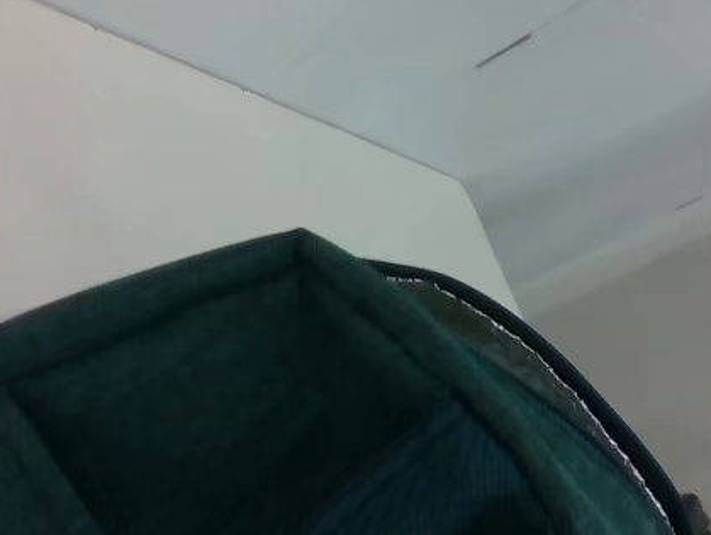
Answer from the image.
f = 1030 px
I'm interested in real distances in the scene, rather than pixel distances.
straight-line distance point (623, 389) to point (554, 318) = 15 centimeters.
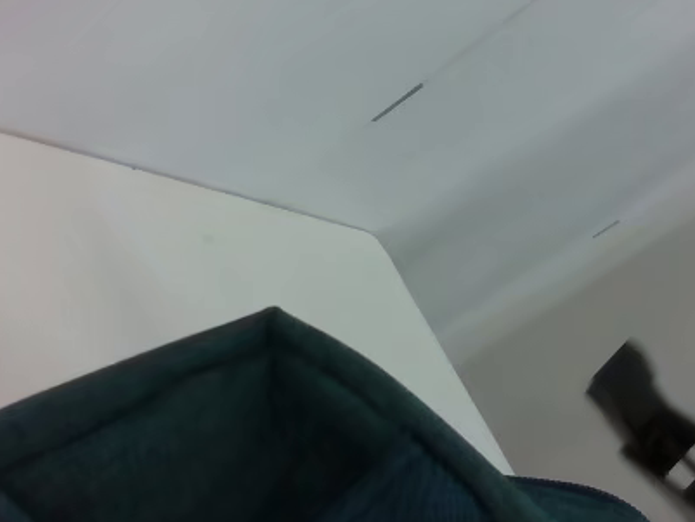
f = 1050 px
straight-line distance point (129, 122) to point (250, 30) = 9 centimeters.
